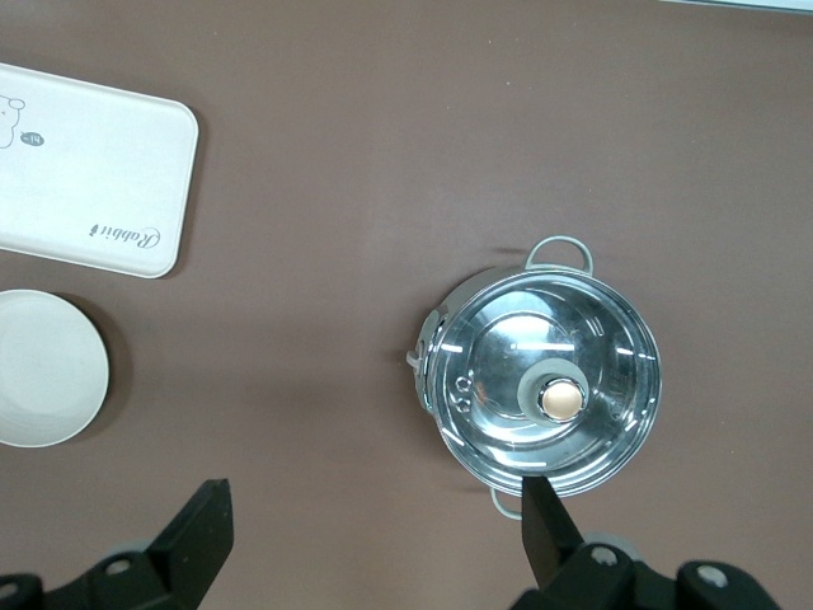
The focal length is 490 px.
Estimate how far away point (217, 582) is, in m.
0.66
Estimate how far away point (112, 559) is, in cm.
10.4
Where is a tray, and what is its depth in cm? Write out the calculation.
Pixel: (97, 158)
Edge pixels: (68, 261), (103, 86)
Size in pixels = sqrt((103 - 68)^2 + (261 - 86)^2) = 178 px
True size: about 21.9 cm
Depth = focal length * true size / size in pixels = 490 * 21.9 / 178 = 60.3 cm
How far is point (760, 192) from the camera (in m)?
0.63
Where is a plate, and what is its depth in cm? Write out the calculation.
Pixel: (55, 369)
Edge pixels: (54, 295), (54, 444)
Size in pixels = 444 - 295 = 149 px
True size: about 18.9 cm
Depth = focal length * true size / size in pixels = 490 * 18.9 / 149 = 62.2 cm
